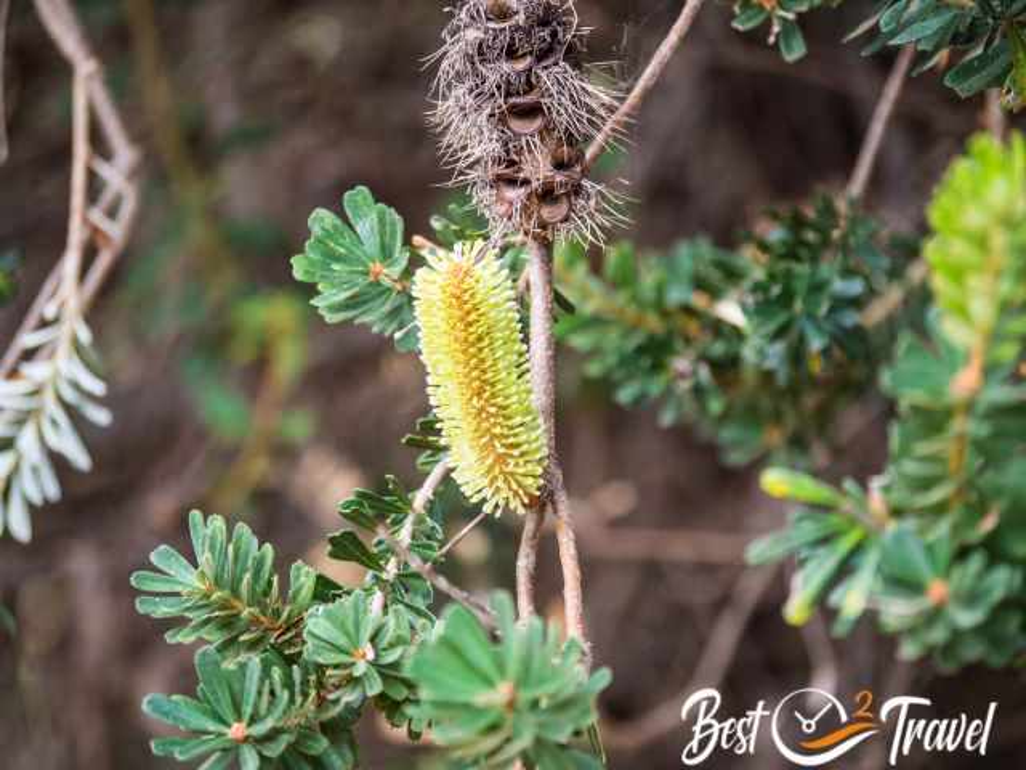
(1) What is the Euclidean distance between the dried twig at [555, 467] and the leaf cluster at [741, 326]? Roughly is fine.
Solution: 9 inches
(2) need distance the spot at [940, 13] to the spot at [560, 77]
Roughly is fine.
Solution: 5 inches
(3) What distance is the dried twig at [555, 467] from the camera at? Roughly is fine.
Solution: 20 inches
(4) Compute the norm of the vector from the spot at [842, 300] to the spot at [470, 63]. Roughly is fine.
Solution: 8 inches
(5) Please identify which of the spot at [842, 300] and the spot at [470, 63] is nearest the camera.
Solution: the spot at [470, 63]
